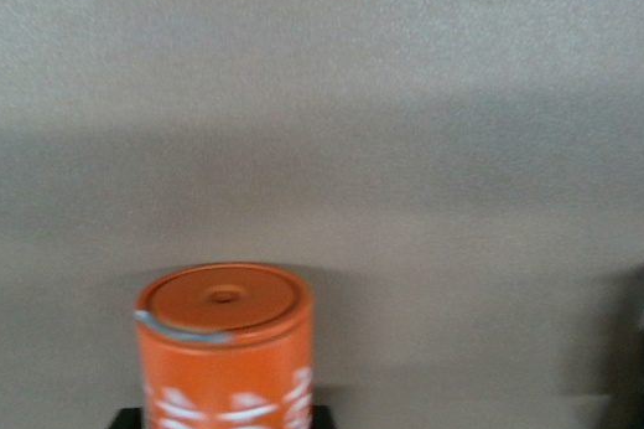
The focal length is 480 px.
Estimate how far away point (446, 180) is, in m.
0.13
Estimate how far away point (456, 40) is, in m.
0.12
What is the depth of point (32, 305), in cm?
15.0
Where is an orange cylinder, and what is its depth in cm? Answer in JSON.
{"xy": [224, 327], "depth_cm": 11.3}
